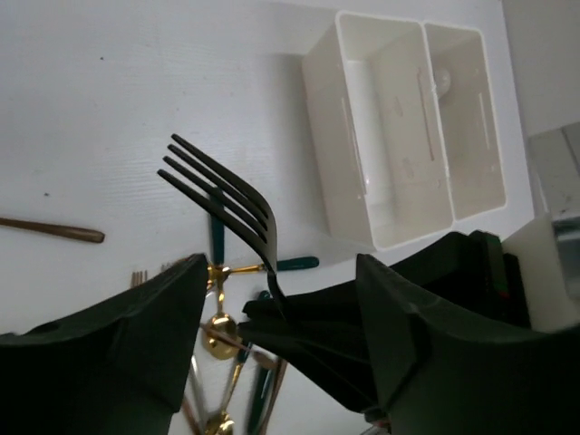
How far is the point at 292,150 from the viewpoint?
1.462ft

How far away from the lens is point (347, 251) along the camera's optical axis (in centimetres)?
48.2

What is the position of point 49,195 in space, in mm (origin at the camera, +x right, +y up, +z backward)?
(-217, 24, -313)

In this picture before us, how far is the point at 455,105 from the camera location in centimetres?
56.3

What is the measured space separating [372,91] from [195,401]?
49.3 centimetres

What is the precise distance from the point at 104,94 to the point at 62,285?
7.21 inches

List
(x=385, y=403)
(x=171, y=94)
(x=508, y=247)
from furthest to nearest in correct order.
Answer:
(x=171, y=94), (x=508, y=247), (x=385, y=403)

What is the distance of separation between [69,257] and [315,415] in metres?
0.338

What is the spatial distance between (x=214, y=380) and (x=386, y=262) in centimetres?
28.4

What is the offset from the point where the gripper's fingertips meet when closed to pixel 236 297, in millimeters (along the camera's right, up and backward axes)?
(-57, -68, -248)

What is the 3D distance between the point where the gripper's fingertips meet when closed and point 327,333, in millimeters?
40

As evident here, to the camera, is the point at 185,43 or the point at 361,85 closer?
the point at 185,43

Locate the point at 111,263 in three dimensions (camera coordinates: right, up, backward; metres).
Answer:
(-0.172, -0.039, -0.336)

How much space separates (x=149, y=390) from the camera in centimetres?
7.5

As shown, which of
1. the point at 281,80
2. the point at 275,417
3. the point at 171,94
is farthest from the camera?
the point at 281,80

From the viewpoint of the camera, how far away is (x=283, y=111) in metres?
0.442

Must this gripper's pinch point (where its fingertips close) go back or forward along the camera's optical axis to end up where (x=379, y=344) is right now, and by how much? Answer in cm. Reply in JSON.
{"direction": "back", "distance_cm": 7.2}

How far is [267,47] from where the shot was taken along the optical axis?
0.435 meters

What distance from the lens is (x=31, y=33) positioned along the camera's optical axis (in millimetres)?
312

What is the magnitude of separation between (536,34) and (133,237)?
2.703ft

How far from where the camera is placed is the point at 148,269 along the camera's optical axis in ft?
1.155

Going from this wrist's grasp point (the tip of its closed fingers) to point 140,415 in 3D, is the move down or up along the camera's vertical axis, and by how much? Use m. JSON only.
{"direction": "down", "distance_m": 0.024}

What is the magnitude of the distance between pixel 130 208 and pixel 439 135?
37.1 cm

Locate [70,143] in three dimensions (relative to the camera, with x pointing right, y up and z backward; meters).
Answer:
(-0.205, 0.073, -0.323)

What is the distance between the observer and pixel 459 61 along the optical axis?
541 millimetres

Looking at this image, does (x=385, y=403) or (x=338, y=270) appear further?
(x=338, y=270)

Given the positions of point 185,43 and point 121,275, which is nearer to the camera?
point 121,275
